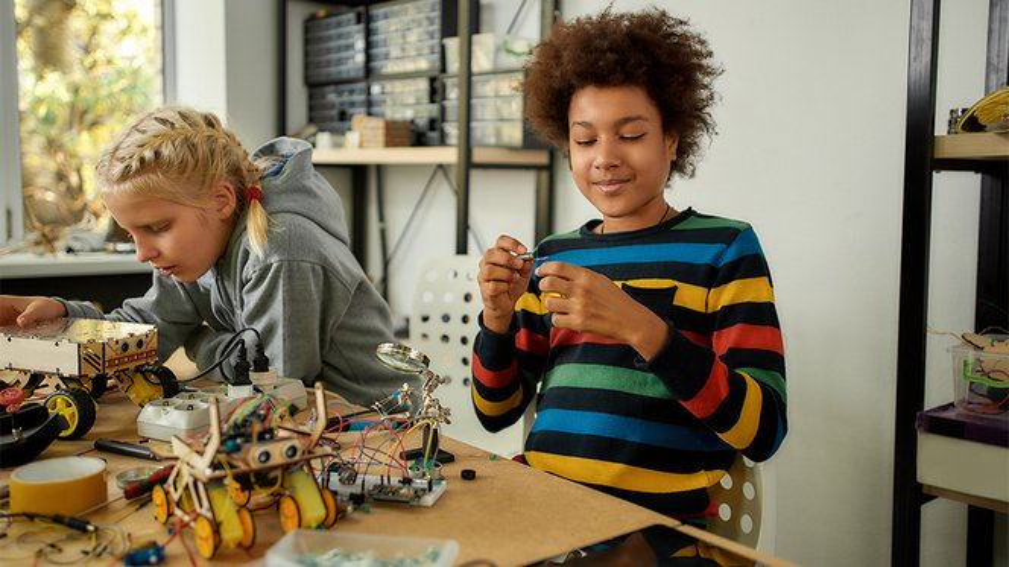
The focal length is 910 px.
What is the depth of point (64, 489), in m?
0.809
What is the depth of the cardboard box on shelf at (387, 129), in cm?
283.2
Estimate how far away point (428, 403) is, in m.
0.975
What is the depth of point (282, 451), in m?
0.741
